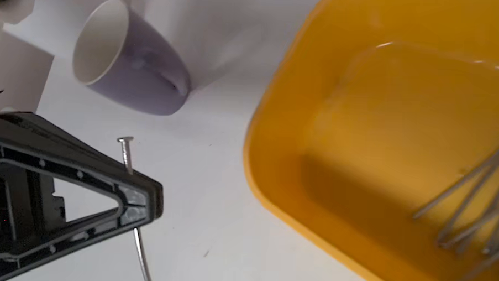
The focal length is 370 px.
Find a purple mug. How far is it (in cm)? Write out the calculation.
Position in the image: (128, 65)
Endpoints: (81, 31), (189, 90)
Size in pixels = √((189 − 81)² + (90 − 31)²) = 123 px
Actual size ≈ 11.8 cm
Distance = focal length × actual size / size in pixels = 370 × 11.8 / 123 = 35.5 cm
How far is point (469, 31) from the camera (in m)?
0.231
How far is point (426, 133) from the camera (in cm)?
25.6
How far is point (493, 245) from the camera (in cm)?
22.1
